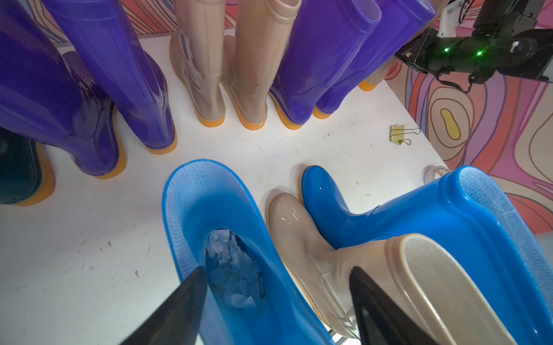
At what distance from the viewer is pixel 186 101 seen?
0.432 meters

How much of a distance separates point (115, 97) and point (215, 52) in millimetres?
131

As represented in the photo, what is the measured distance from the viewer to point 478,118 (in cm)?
51.7

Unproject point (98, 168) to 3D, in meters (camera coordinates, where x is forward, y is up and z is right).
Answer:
(0.300, 0.001, -0.278)

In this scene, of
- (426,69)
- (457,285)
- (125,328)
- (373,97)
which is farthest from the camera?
(373,97)

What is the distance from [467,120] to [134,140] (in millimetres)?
826

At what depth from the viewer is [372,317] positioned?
7.5 centimetres

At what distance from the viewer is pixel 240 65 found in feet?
1.125

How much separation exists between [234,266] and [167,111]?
27.1 centimetres

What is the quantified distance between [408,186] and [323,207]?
0.292m

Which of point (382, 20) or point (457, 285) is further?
point (382, 20)

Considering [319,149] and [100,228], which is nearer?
[100,228]

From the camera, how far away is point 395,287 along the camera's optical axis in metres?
0.140

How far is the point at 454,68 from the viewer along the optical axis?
383 mm

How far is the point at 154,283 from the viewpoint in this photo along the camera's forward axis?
0.306 m

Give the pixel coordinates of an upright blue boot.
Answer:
(209, 209)

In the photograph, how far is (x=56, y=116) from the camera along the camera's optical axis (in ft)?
0.649

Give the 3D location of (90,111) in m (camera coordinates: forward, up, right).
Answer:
(0.277, 0.078, -0.268)
